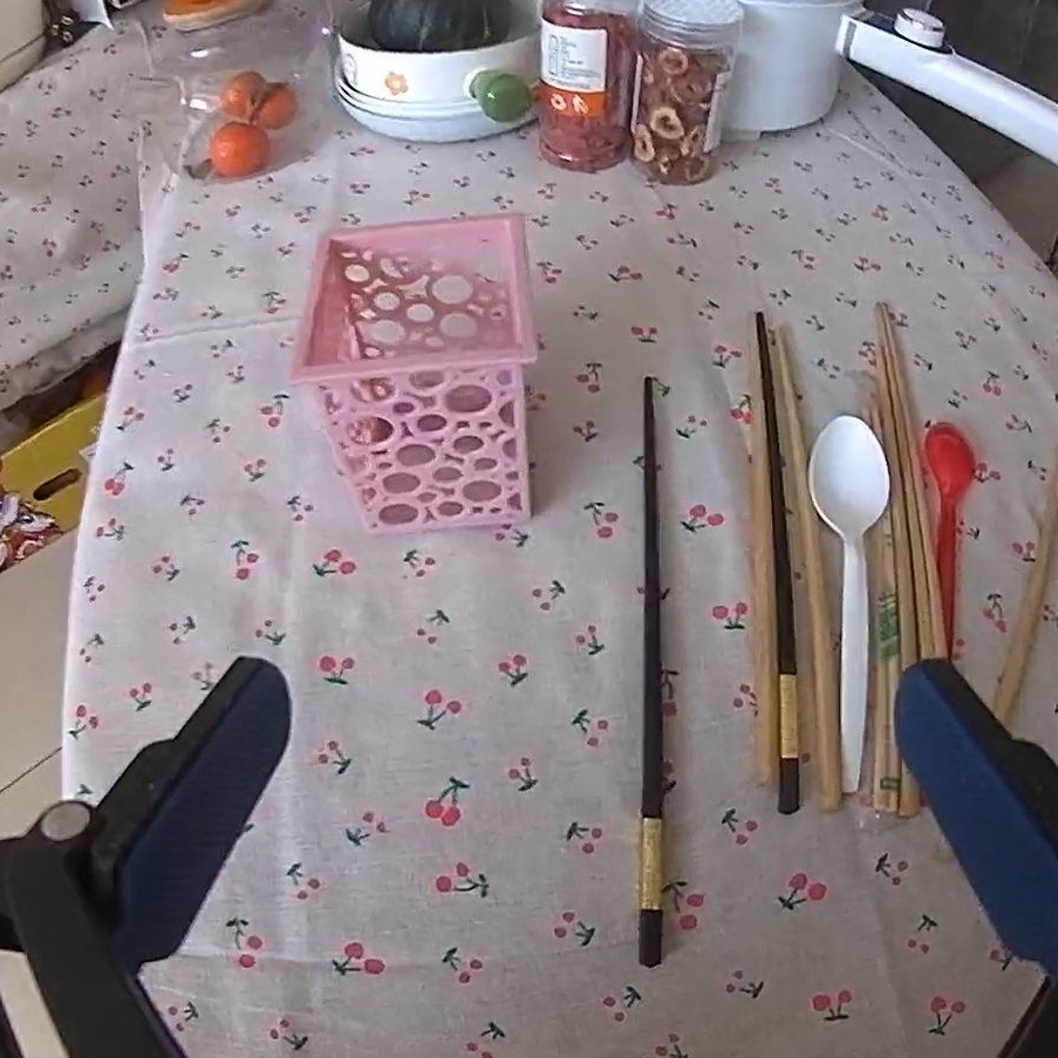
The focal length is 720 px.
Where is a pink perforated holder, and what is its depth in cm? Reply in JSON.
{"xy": [442, 420], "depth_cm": 23.7}
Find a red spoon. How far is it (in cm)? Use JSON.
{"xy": [949, 457], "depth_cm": 30.8}
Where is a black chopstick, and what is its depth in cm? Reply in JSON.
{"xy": [650, 457], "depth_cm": 30.8}
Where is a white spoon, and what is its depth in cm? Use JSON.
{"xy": [845, 462], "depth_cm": 29.8}
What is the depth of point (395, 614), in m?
0.26
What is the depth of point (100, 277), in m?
0.52
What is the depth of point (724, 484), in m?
0.30
